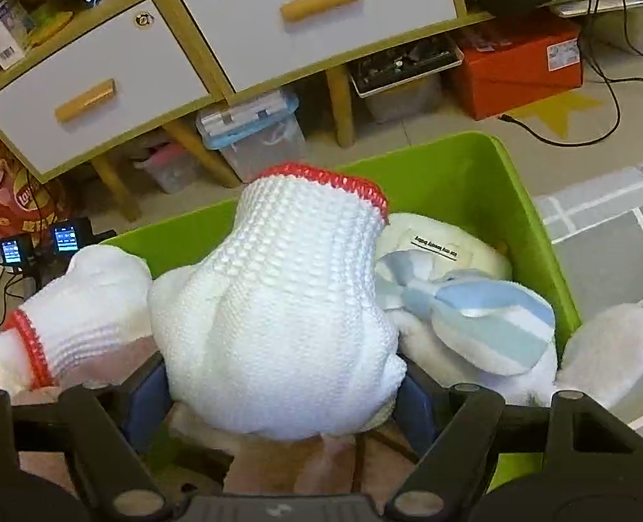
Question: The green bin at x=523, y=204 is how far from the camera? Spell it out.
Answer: one hundred ninety-one millimetres

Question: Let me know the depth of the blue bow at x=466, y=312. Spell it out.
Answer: one hundred twenty-seven millimetres

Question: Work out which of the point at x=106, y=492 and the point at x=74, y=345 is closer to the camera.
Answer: the point at x=106, y=492

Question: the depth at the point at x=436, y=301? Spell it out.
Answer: one hundred thirty-three millimetres

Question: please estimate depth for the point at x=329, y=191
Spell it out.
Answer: one hundred twenty-two millimetres

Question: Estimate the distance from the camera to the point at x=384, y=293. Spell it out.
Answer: one hundred forty-three millimetres

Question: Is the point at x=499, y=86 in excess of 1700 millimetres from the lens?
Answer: no

